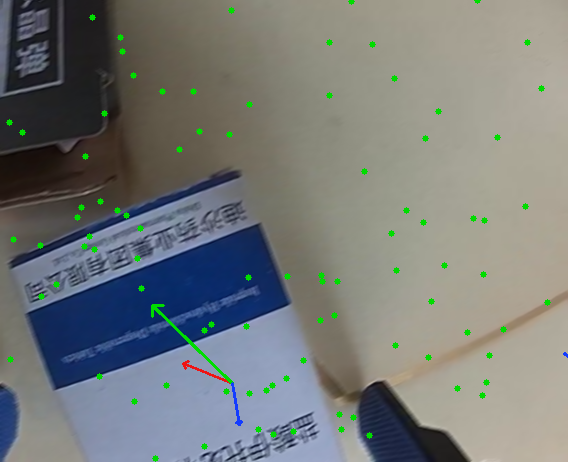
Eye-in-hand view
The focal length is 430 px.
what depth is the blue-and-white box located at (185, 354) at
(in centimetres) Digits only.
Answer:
9.0
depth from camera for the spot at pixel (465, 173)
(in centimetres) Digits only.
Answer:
13.2
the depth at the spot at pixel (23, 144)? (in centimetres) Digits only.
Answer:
8.2
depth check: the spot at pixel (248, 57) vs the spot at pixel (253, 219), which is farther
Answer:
spot at pixel (248, 57)
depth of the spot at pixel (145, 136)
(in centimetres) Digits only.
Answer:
11.5
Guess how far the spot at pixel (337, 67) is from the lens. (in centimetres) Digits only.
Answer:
12.8
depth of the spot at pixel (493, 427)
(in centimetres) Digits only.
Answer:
12.5
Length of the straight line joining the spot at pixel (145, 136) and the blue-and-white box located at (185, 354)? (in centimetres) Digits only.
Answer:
6.3
